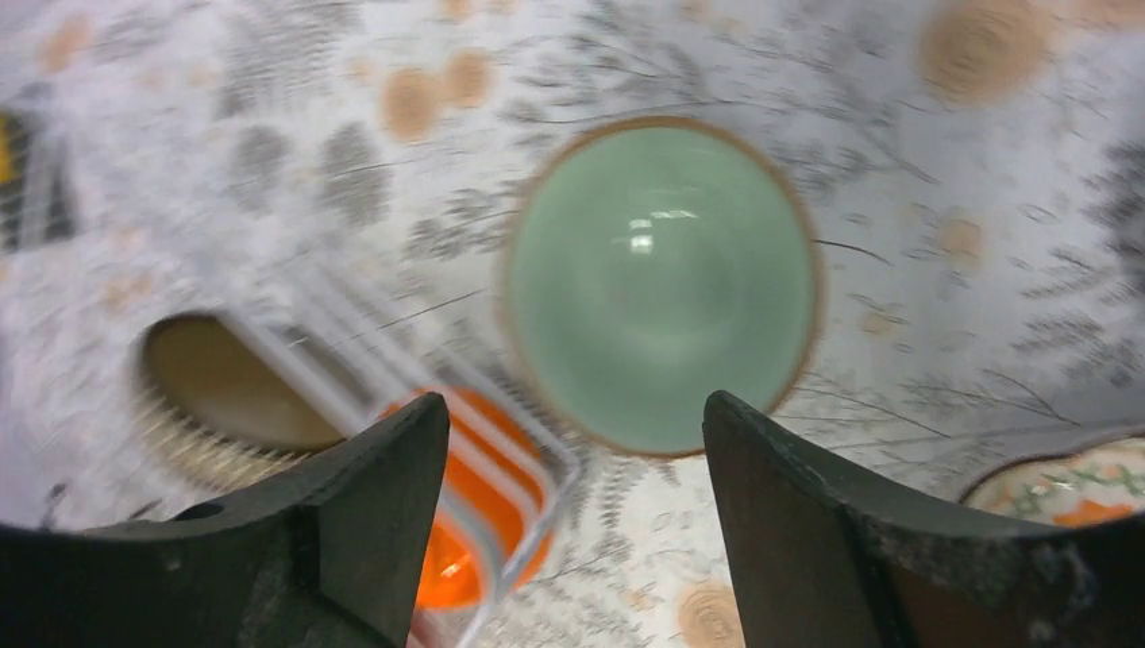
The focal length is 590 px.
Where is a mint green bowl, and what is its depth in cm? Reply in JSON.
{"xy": [662, 296], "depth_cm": 26.8}
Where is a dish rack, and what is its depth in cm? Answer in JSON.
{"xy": [331, 304], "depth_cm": 37.0}
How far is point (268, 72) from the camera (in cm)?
36.5
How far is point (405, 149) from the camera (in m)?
0.324
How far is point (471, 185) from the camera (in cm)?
30.7
